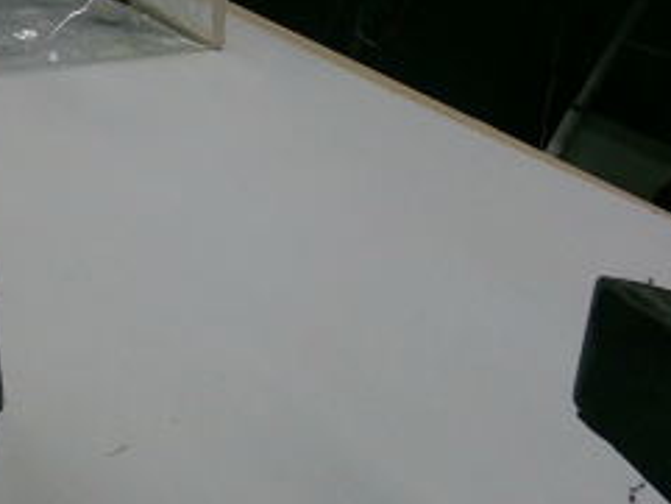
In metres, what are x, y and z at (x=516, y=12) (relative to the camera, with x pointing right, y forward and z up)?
(0.440, 1.603, 0.596)

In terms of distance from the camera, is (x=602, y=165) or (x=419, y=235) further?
(x=602, y=165)

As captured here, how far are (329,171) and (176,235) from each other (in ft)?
0.392

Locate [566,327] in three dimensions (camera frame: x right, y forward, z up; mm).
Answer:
(100, 285, -33)

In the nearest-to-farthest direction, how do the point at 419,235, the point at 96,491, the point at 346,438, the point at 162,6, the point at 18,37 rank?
the point at 96,491
the point at 346,438
the point at 419,235
the point at 18,37
the point at 162,6

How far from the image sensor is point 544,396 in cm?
24.0

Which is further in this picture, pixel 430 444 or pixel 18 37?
pixel 18 37

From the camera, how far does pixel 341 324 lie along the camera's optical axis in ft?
0.774

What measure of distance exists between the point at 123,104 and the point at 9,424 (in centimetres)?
22.8

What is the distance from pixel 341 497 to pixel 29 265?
0.133 meters

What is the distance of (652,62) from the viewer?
5.017ft

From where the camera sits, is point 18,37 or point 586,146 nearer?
point 18,37

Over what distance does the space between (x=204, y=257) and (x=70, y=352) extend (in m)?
0.075

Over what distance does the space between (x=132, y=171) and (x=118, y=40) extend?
177 mm

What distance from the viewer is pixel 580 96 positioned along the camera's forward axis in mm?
1603

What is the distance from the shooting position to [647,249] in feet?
1.243

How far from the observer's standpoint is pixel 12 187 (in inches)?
9.40

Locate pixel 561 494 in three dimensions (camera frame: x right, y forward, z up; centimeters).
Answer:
(7.0, 20.3, -7.7)

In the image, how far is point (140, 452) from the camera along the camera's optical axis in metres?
0.161

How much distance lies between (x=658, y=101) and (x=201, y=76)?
1.464 metres

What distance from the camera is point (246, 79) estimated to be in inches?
16.72

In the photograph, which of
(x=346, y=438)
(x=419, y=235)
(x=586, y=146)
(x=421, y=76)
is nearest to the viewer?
(x=346, y=438)

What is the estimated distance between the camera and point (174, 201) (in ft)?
0.882
